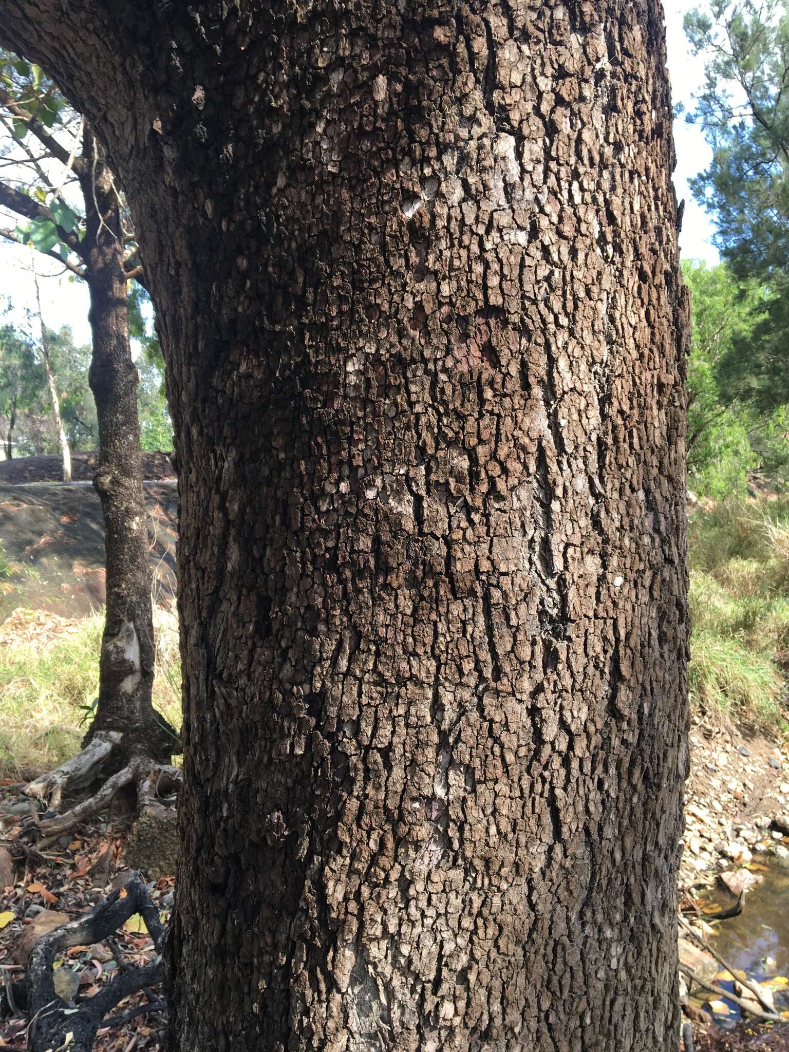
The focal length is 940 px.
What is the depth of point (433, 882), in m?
1.624
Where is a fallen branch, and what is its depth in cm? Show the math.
Location: (728, 995)
Edge pixels: (680, 968), (773, 1021)
Span in pixels = sqrt((773 - 680)**2 + (1021 - 968)**2) = 107 px
True span ~ 35.1 cm
Distance = focal length * true span / span in pixels = 940 * 35.1 / 107 = 308.4 cm
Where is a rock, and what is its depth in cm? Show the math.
Location: (154, 843)
Edge pixels: (148, 879), (158, 804)
Span in pixels = sqrt((158 - 148)**2 + (879 - 804)**2) = 76 px
True span ~ 27.9 cm
Distance = focal length * true span / span in pixels = 940 * 27.9 / 76 = 345.1 cm
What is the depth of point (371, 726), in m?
1.618
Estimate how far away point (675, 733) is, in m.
1.737
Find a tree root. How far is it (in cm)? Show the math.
Location: (84, 773)
Edge pixels: (27, 794), (174, 767)
Span in pixels = sqrt((174 - 27)**2 + (794 - 767)**2) = 149 px
True span ~ 59.8 cm
Distance = focal length * true span / span in pixels = 940 * 59.8 / 149 = 377.3 cm
